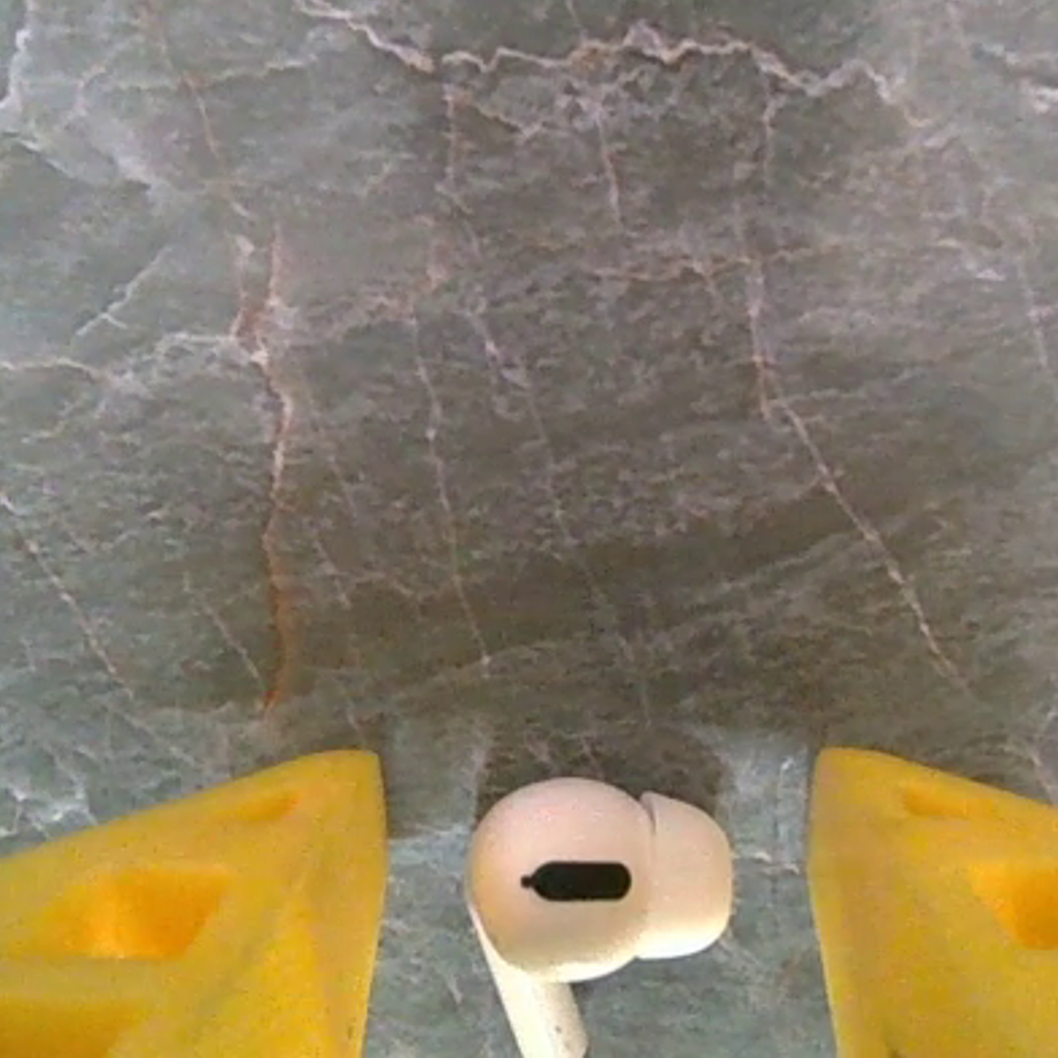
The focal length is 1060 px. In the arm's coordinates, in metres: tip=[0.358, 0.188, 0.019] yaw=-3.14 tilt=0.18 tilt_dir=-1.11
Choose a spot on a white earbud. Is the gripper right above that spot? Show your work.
White earbud: at (592, 881)
Going straight down, the gripper lands at: (598, 798)
Error right in the picture ≈ 0.000 m
Error up in the picture ≈ -0.001 m
Picture right, in the arm's axes = (cos(yaw), sin(yaw)) = (cos(-3.14), sin(-3.14)) = (-1.000, -0.002)
Picture up, in the arm's axes = (-sin(yaw), cos(yaw)) = (0.002, -1.000)
Move = error right × picture right + error up × picture up = 0.000 × (-1.000, -0.002) + (-0.001) × (0.002, -1.000) = (0.000, 0.001) m
Target = tip + move = (0.358, 0.188) + (0.000, 0.001) = (0.358, 0.189) m
Distance to move = √(0.000² + 0.001²) = 0.001 m
Lined up (within 0.02 m)? 0.001 < 0.02, so yes
